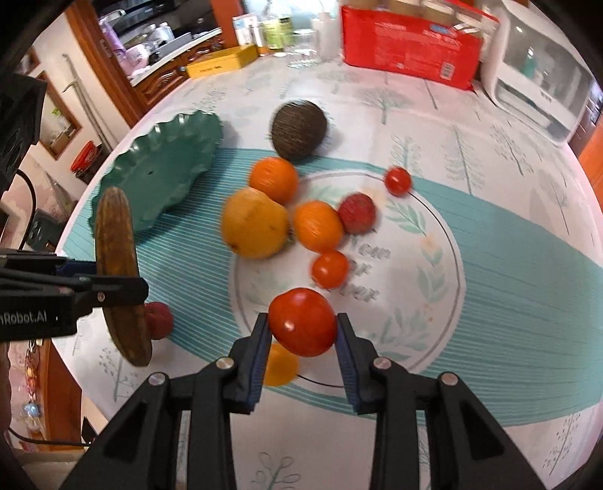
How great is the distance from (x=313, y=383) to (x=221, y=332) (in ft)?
0.274

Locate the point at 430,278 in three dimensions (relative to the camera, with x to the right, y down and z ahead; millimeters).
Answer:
(106, 16, 170)

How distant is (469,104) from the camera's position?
274 mm

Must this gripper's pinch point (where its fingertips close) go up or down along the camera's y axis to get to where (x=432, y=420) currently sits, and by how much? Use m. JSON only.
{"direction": "down", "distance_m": 0.018}

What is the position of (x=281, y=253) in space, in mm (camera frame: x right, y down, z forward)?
(-17, -5, 194)

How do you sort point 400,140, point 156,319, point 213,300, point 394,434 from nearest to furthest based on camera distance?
1. point 394,434
2. point 156,319
3. point 213,300
4. point 400,140

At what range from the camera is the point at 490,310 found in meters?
0.150

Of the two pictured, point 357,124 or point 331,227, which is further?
point 357,124

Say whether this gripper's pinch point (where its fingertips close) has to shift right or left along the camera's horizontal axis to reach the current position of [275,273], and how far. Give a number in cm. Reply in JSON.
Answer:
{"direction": "left", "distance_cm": 2.3}

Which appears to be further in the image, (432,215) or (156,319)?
(432,215)

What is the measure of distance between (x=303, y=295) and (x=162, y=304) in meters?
0.138

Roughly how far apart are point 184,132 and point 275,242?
0.888 ft

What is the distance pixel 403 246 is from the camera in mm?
184

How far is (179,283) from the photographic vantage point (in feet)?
0.639

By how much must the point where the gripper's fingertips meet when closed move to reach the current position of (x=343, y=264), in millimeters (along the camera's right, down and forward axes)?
(28, -33, 33)

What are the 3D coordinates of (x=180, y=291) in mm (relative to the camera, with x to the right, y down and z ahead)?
(-113, 29, 192)

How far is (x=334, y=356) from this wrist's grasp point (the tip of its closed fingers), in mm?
49

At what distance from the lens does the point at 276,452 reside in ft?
0.425

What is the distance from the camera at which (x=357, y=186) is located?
0.214 m

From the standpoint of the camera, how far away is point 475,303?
0.155 metres

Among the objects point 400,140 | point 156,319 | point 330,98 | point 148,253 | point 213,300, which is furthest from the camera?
point 330,98

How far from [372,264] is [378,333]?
56mm

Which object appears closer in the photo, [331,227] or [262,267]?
[331,227]

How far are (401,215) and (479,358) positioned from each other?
0.484 feet

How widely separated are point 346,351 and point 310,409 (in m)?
0.091

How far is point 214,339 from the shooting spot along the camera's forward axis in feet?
0.561

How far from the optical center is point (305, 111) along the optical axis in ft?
0.635
